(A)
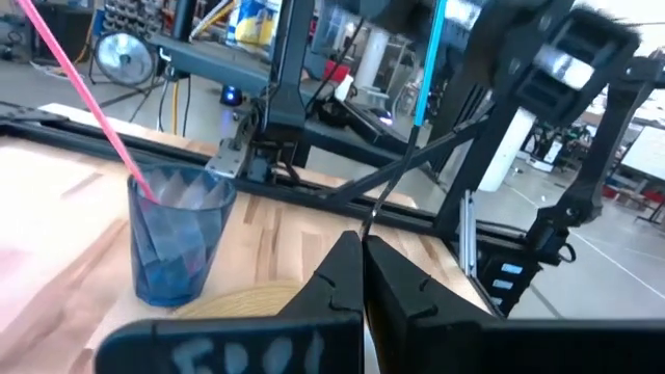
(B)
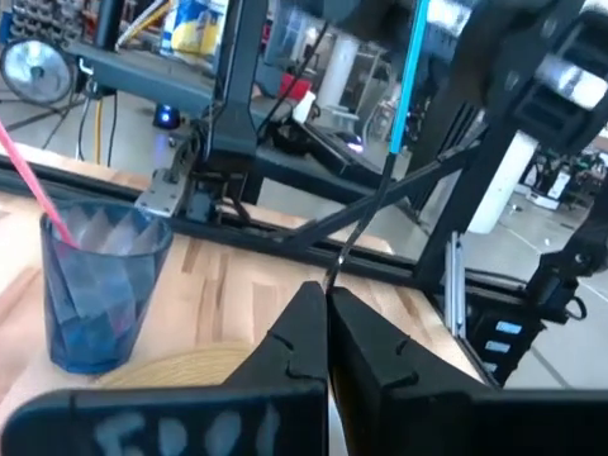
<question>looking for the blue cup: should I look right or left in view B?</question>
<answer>Left</answer>
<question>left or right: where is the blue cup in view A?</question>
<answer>Left</answer>
